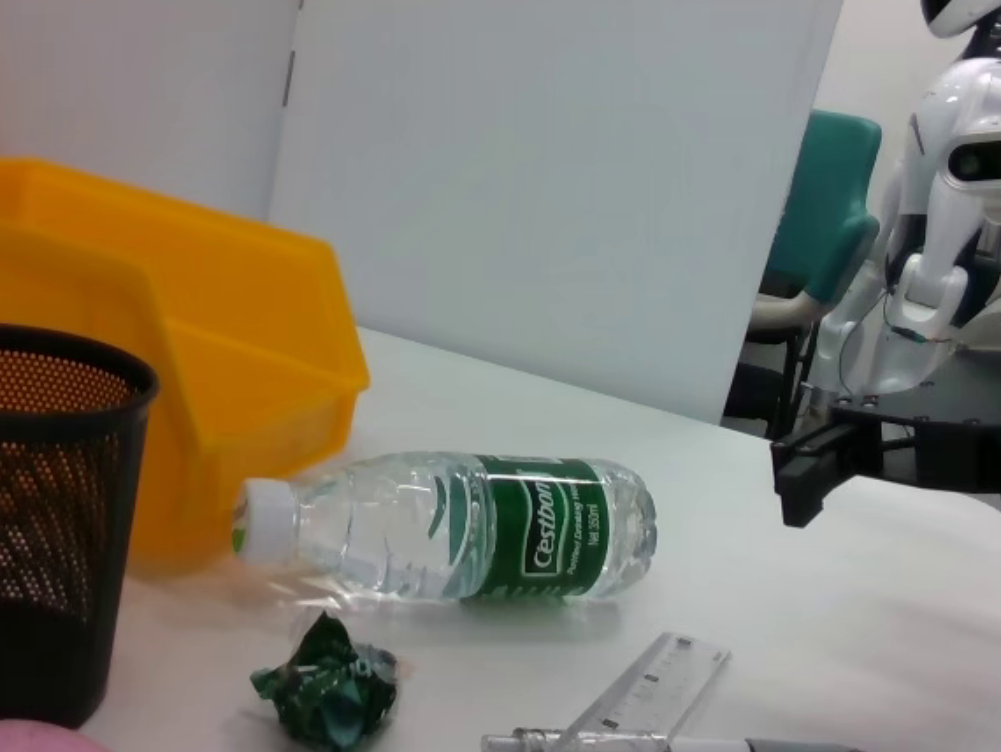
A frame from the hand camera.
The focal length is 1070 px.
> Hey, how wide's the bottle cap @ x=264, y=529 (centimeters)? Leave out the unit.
2.3
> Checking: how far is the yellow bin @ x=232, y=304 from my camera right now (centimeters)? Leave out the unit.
52.2
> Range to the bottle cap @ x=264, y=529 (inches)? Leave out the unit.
15.4
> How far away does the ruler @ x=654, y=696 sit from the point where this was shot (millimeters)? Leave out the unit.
409
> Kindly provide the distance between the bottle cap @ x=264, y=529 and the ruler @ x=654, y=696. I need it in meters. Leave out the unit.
0.160
